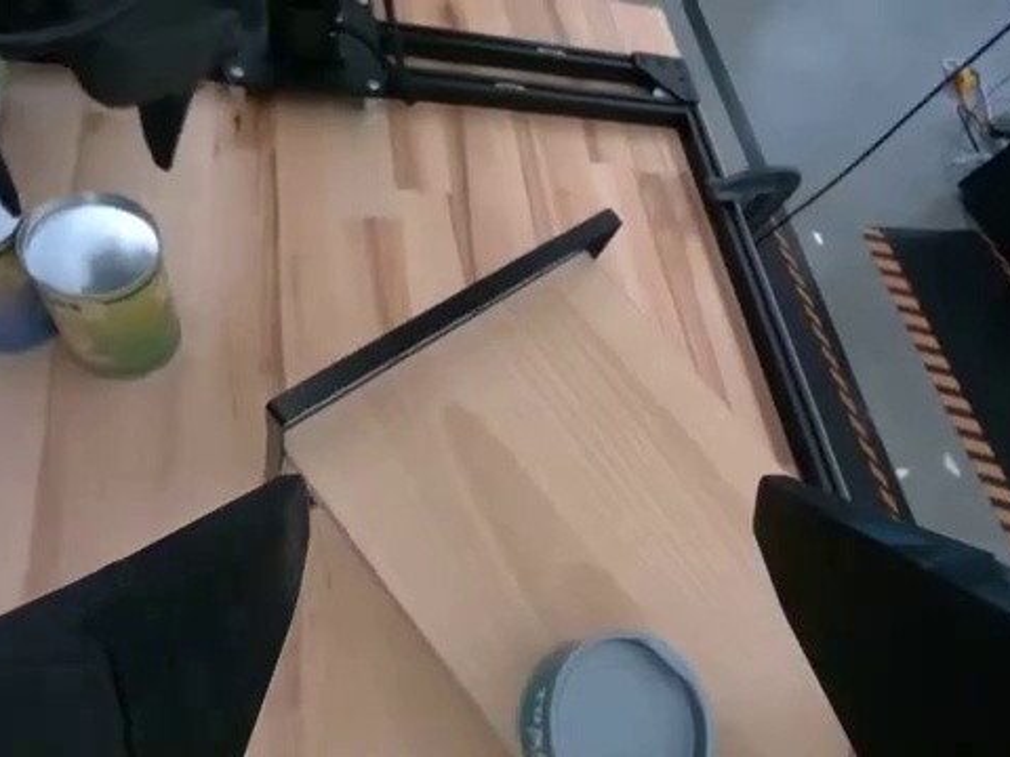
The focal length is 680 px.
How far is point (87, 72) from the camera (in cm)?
24.4
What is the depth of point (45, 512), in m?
0.380
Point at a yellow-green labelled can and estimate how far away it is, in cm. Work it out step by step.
Position in the image: (89, 240)
Edges: (66, 197), (150, 369)
Span in pixels = √((150 − 66)² + (369 − 197)²) = 191 px
Actual span ≈ 10.8 cm
Distance from the camera = focal length × actual span / span in pixels = 680 × 10.8 / 191 = 38.5 cm
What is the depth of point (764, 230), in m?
0.711
